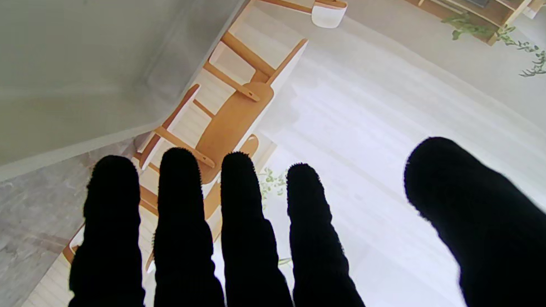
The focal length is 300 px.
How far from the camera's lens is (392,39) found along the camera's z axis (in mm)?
439

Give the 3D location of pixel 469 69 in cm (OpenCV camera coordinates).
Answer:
(27.5, -11.8, 42.0)

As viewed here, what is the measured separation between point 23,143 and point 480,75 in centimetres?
50.6

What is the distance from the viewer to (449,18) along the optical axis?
0.433 m

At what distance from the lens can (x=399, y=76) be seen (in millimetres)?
430

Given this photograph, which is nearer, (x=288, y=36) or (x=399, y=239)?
(x=399, y=239)

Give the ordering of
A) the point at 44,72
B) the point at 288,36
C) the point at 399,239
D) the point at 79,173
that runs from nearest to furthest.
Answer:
the point at 44,72 → the point at 79,173 → the point at 399,239 → the point at 288,36

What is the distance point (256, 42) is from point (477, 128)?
337mm

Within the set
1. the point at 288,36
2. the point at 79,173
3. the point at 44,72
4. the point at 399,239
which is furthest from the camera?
the point at 288,36

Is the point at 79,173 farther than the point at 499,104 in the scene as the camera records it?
No

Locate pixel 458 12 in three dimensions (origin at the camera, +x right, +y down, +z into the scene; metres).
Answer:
(0.271, -0.206, 0.433)

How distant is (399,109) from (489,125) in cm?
11.9

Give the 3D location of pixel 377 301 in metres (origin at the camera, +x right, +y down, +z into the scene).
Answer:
(0.134, 0.191, 0.401)

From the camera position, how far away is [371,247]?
407 millimetres

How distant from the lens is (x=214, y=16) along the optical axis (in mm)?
300

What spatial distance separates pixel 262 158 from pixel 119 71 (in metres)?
0.227

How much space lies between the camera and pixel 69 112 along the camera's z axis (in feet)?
0.681

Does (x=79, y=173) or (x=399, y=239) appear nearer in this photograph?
(x=79, y=173)

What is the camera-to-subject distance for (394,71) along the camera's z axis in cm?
43.2

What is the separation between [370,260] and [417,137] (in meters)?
0.176

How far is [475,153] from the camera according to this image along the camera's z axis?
40.7 centimetres

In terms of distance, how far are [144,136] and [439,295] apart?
1.494 ft

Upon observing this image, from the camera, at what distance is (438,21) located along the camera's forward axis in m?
0.434
